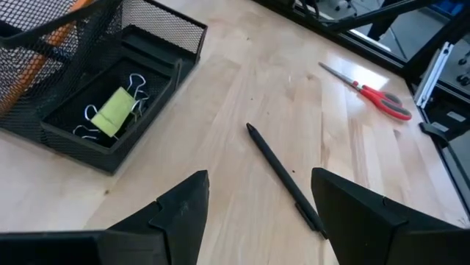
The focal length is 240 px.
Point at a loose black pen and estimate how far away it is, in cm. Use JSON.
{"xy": [283, 177], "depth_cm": 24.6}
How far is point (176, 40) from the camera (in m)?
0.309
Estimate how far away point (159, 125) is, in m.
0.238
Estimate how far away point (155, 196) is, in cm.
19.3
